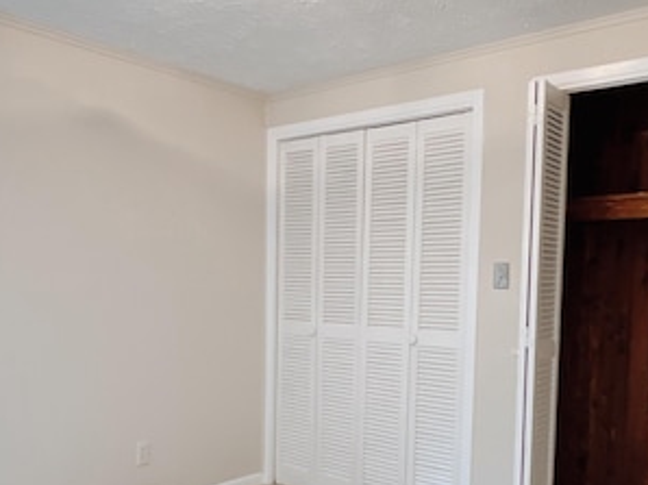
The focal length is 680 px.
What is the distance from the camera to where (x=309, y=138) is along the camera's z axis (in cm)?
403

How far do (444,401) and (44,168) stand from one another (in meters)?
2.21

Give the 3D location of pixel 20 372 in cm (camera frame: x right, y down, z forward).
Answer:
(-135, 59, 293)

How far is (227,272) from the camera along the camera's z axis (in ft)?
12.9

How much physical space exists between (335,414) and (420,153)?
1518mm

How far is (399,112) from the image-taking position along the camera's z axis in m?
3.62

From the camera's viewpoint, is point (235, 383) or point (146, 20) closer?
point (146, 20)

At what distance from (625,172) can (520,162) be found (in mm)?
782

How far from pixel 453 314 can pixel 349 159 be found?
1043mm

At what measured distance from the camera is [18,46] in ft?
9.85

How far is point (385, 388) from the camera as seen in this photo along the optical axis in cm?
365

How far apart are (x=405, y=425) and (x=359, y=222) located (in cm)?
112

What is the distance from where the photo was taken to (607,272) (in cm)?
366

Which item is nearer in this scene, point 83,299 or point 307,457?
point 83,299

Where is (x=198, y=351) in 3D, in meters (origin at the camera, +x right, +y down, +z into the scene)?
(-0.70, 0.62, 3.74)

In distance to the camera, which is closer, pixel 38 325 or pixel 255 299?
pixel 38 325

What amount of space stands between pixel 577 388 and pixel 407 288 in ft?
3.60

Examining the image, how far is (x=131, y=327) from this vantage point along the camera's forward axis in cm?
339

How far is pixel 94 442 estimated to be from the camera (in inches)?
126

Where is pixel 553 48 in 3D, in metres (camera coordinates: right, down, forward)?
(1.00, -0.83, 3.16)

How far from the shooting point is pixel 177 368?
3616 millimetres
